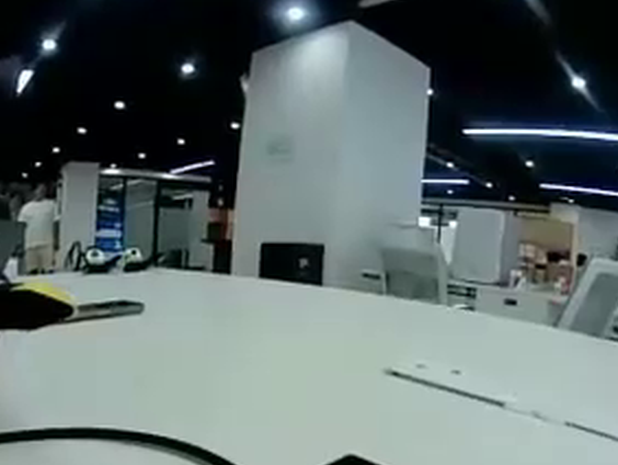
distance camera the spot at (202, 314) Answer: 0.687 meters
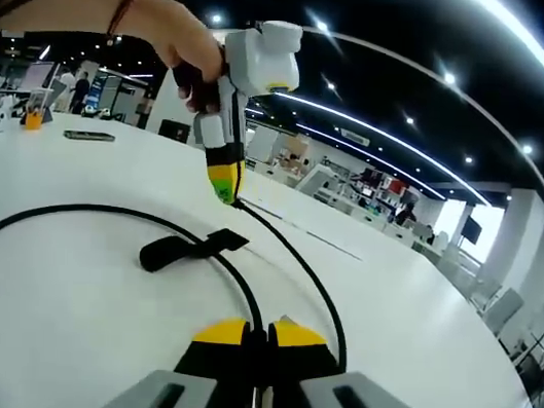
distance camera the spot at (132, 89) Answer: 4.034 meters
